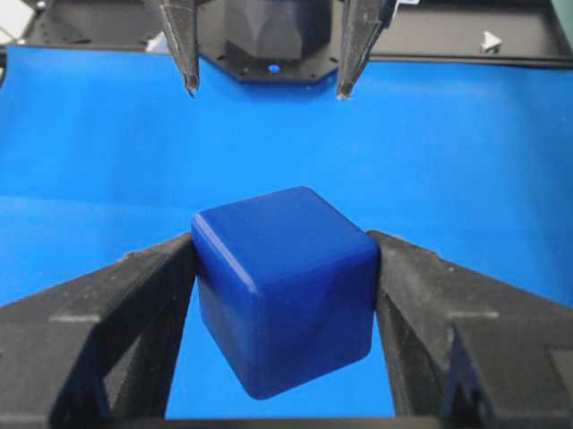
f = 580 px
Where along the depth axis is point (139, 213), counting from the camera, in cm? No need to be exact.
53 centimeters
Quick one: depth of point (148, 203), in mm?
538 millimeters
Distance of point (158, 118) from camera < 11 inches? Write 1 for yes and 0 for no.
0
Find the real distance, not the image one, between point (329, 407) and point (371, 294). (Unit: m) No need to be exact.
0.31 meters
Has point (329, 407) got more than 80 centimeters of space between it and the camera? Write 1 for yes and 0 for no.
0
